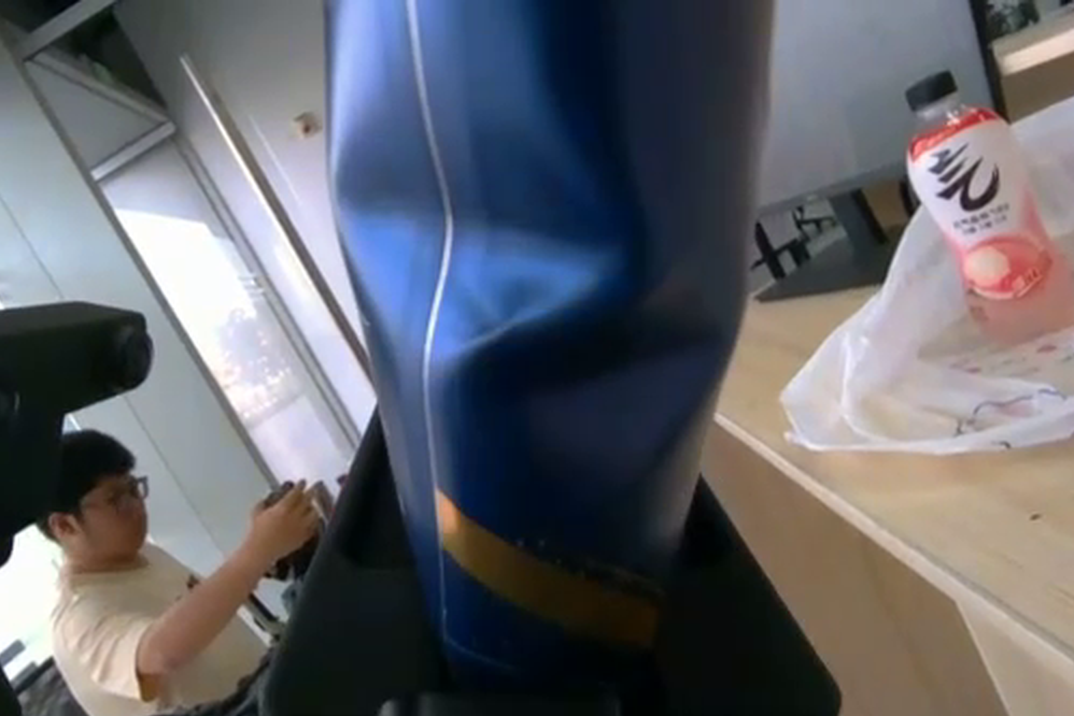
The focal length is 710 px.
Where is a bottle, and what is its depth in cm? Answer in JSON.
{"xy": [969, 179], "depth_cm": 53.0}
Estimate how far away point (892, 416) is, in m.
0.527
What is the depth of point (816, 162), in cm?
103.3
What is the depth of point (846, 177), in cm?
98.5
